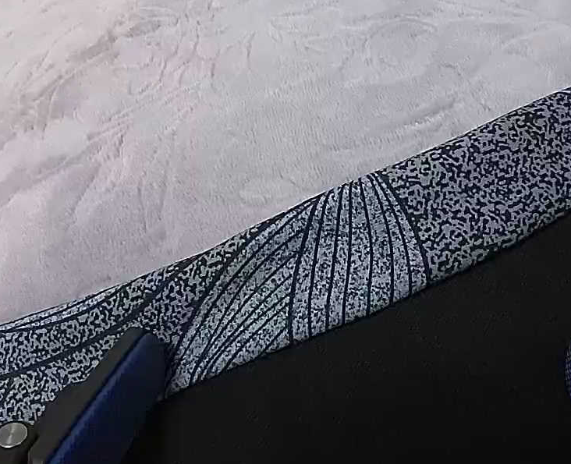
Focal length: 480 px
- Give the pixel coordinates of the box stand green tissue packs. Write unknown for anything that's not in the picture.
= unknown
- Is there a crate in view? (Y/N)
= N
